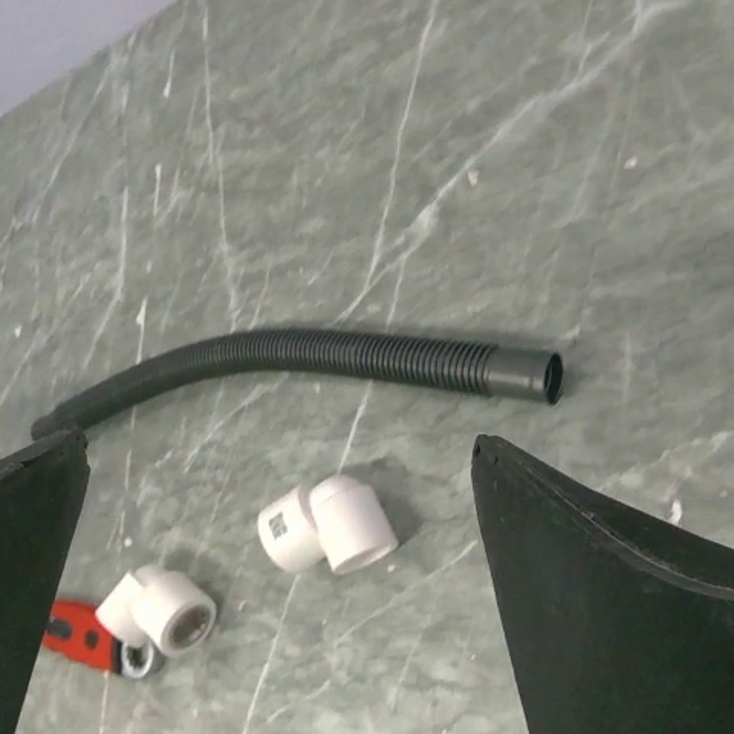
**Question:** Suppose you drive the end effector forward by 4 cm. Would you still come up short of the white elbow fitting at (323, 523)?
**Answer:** yes

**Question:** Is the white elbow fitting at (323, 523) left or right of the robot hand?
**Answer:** right

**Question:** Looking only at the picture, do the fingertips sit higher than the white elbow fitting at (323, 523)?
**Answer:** yes

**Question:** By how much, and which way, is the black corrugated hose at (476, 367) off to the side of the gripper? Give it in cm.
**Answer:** right: 8.5 cm

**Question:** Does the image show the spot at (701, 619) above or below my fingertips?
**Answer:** below

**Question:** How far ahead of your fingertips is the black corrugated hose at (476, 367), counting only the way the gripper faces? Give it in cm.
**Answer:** 11.1 cm

